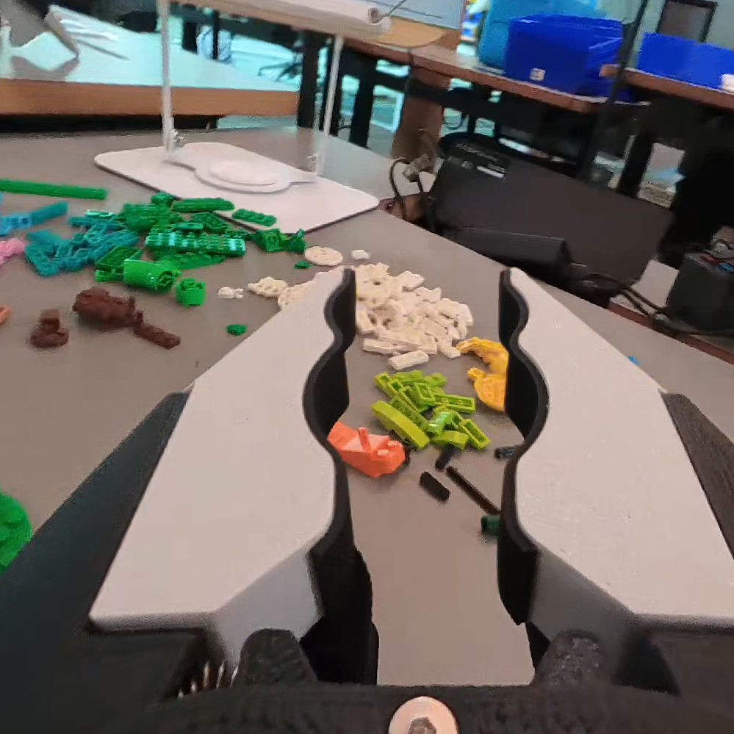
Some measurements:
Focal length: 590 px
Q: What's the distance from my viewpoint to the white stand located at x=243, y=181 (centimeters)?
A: 54.2 cm
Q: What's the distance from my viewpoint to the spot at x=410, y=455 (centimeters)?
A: 27.6 cm
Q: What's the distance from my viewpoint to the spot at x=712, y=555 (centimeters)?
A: 6.7 cm
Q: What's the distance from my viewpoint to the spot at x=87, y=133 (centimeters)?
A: 62.7 cm
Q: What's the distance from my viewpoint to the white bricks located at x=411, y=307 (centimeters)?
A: 37.7 cm
